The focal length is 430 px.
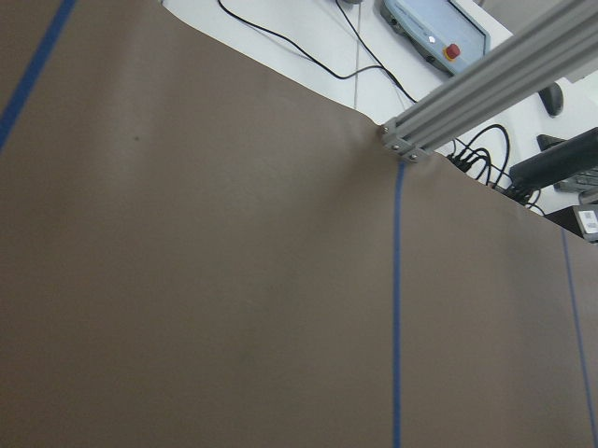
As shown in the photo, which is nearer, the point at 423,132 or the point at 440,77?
the point at 423,132

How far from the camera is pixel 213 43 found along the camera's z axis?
453mm

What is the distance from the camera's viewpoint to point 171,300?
34.3cm

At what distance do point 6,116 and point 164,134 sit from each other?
11.8 centimetres

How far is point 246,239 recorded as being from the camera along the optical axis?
398 millimetres

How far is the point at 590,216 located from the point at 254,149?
2.782 ft

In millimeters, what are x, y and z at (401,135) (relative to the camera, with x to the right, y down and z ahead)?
(125, -110, 531)

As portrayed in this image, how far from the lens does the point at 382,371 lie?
0.439 metres

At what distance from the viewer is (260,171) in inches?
17.01

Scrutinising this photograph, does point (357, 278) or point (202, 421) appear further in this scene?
point (357, 278)

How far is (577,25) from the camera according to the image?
0.380 meters

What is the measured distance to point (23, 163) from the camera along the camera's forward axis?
31.6 cm

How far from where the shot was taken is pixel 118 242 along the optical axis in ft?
1.098

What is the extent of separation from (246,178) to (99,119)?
0.136 meters

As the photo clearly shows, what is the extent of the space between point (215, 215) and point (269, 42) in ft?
1.287

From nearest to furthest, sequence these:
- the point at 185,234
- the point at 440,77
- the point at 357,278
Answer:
1. the point at 185,234
2. the point at 357,278
3. the point at 440,77

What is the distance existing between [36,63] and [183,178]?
14.4 cm

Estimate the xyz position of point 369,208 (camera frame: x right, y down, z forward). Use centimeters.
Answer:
(8.2, -2.0, 50.2)

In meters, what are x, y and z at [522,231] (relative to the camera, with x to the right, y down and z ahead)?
(0.351, 0.008, 0.680)

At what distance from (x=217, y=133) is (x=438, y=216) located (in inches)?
12.33

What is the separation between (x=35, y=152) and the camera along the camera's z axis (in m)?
0.322

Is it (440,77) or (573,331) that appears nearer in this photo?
(573,331)

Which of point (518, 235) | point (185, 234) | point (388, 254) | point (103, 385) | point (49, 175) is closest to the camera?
point (103, 385)
